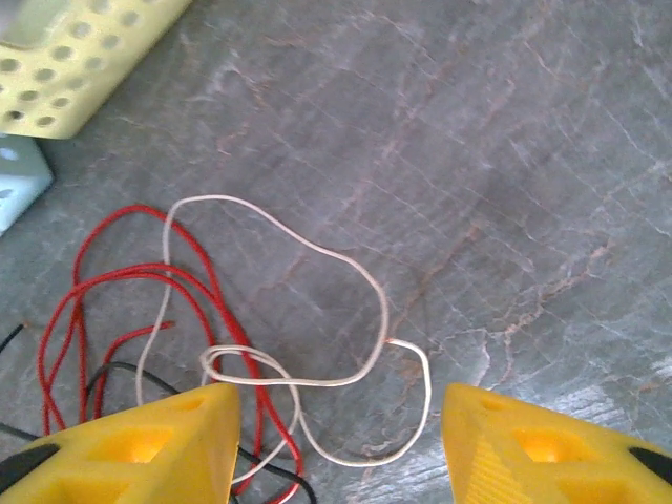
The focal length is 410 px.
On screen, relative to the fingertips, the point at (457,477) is lower.
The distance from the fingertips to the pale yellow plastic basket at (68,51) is 19.2cm.
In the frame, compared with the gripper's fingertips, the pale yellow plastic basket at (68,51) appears higher.
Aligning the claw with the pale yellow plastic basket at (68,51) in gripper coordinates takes 12.0cm to the left and 7.2cm up.
